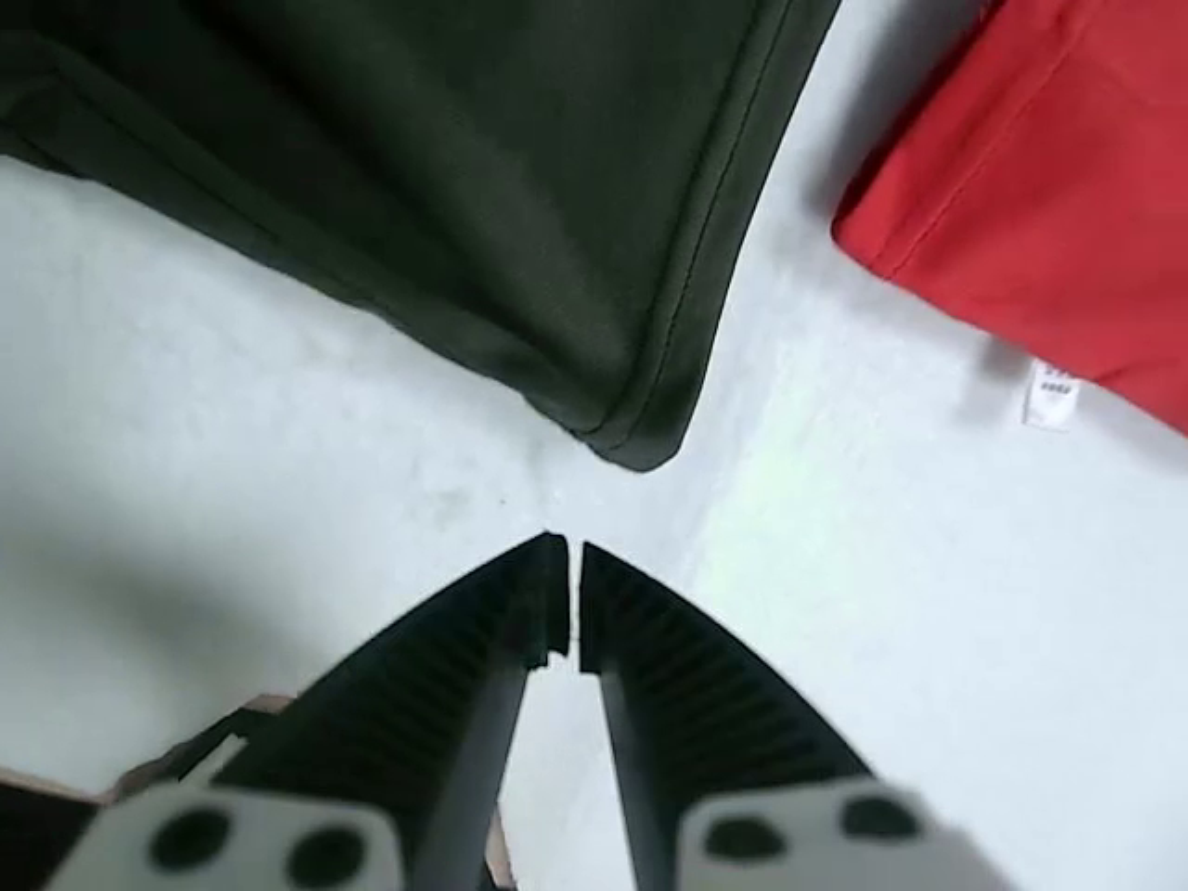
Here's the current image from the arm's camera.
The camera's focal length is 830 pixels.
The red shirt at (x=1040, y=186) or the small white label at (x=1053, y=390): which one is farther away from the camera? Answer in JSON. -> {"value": "small white label"}
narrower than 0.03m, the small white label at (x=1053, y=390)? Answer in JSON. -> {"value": true}
